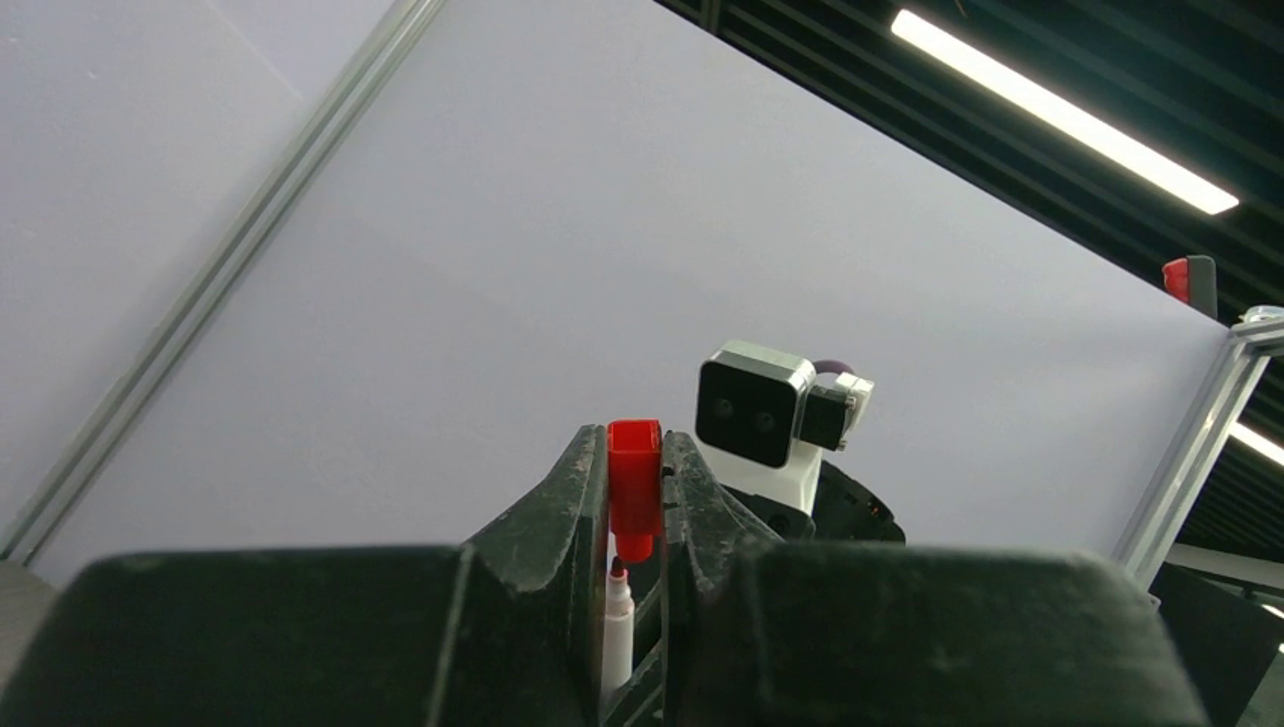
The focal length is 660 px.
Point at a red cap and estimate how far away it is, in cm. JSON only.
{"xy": [635, 455], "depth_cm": 13.6}
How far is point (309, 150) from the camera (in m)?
0.74
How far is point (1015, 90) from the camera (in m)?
2.06
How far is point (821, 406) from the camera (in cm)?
25.3
